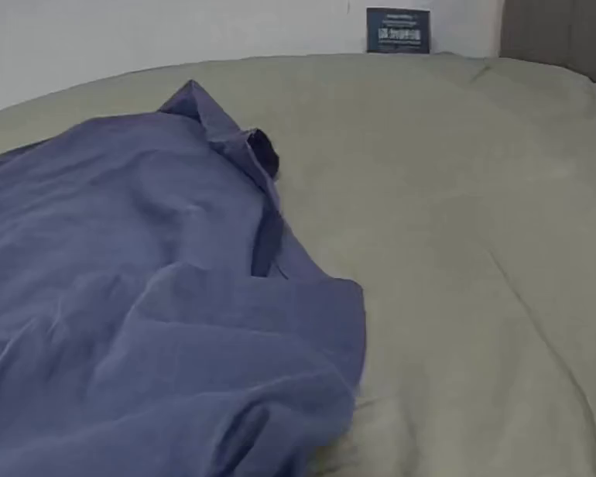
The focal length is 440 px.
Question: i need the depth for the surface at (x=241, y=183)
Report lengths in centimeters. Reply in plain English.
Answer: The camera is separated from the surface at (x=241, y=183) by 26.9cm.

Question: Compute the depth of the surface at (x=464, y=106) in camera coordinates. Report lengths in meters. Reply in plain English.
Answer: The camera sees the surface at (x=464, y=106) at a depth of 0.545m.

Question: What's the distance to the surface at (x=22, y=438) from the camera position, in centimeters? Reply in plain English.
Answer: Looking through the camera, the surface at (x=22, y=438) is about 12.9cm away.

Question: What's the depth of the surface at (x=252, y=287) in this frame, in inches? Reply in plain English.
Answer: The surface at (x=252, y=287) lies at roughly 7.3in from the camera.

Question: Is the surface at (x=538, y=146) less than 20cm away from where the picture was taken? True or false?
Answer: false

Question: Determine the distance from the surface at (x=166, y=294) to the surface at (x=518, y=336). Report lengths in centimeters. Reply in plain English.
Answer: The distance separating the surface at (x=166, y=294) and the surface at (x=518, y=336) is roughly 17.3cm.

